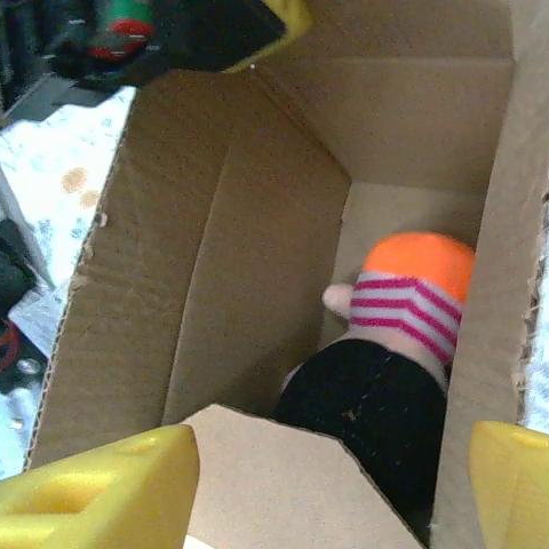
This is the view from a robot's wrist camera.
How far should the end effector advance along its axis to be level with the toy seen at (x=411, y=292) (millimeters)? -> about 165 mm
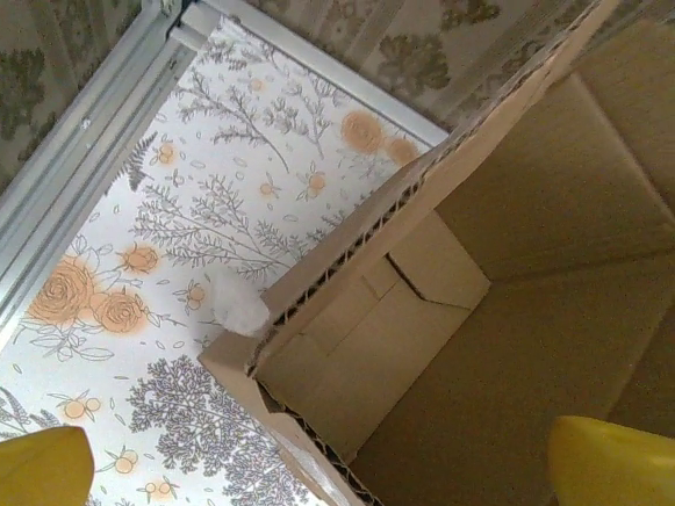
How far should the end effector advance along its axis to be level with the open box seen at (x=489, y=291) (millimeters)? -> about 274 mm
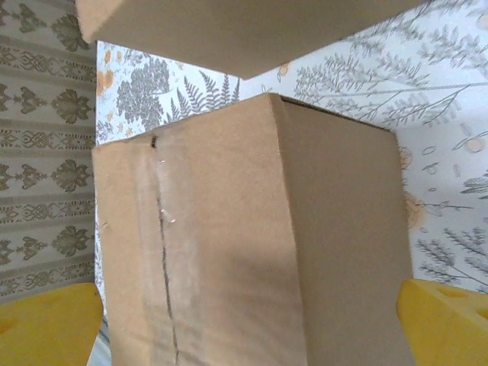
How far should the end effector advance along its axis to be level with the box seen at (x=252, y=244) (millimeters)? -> about 15 mm
